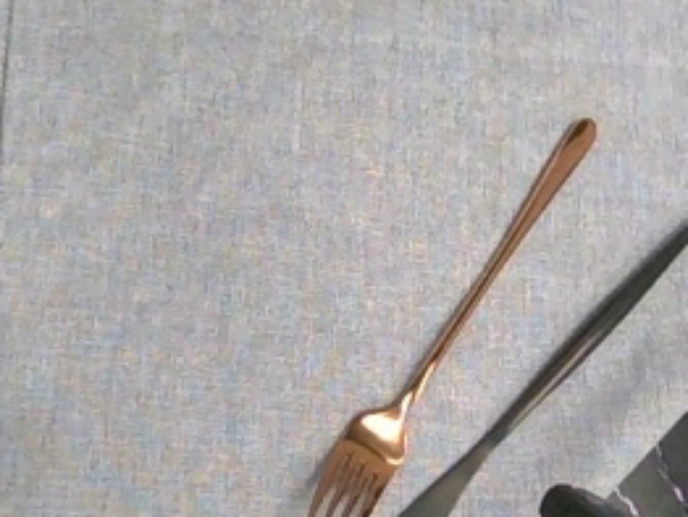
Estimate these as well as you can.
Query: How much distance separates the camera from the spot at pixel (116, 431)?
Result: Somewhere near 345 mm.
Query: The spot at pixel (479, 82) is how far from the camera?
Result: That's 433 mm.
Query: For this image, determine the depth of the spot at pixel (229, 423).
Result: I'd say 359 mm.
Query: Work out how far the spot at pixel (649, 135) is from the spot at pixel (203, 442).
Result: Around 234 mm, point to point.
